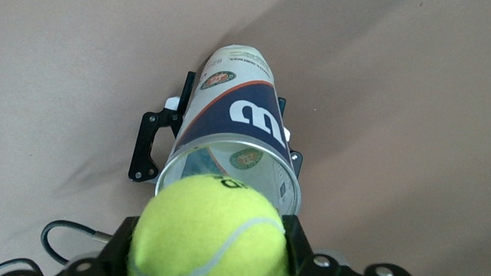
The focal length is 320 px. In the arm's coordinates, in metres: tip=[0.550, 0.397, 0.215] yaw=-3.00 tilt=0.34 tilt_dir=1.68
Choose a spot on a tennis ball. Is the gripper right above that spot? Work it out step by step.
Tennis ball: pixel (208, 247)
Spot straight below the gripper: (222, 80)
Error right in the picture ≈ 0.002 m
Error up in the picture ≈ 0.036 m, ignoring height (the point only appears below the landing spot because of the viewpoint)
Picture right, in the arm's axes = (cos(yaw), sin(yaw)) = (cos(-3.00), sin(-3.00)) = (-0.990, -0.141)
Picture up, in the arm's axes = (-sin(yaw), cos(yaw)) = (0.141, -0.990)
Move = error right × picture right + error up × picture up = 0.002 × (-0.990, -0.141) + 0.036 × (0.141, -0.990) = (0.003, -0.036) m
Target = tip + move = (0.550, 0.397) + (0.003, -0.036) = (0.553, 0.361) m
Distance to move = √(0.003² + (-0.036)²) = 0.036 m
Lined up (within 0.02 m)? 0.036 ≥ 0.02, so no
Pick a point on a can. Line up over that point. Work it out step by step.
Can: pixel (231, 135)
Spot straight below the gripper: (222, 80)
Error right in the picture ≈ 0.010 m
Error up in the picture ≈ 0.044 m, ignoring height (the point only appears below the landing spot because of the viewpoint)
Picture right, in the arm's axes = (cos(yaw), sin(yaw)) = (cos(-3.00), sin(-3.00)) = (-0.990, -0.141)
Picture up, in the arm's axes = (-sin(yaw), cos(yaw)) = (0.141, -0.990)
Move = error right × picture right + error up × picture up = 0.010 × (-0.990, -0.141) + 0.044 × (0.141, -0.990) = (-0.004, -0.045) m
Target = tip + move = (0.550, 0.397) + (-0.004, -0.045) = (0.546, 0.352) m
Distance to move = √((-0.004)² + (-0.045)²) = 0.045 m
Lined up before the move (within 0.02 m)? 0.045 ≥ 0.02, so no
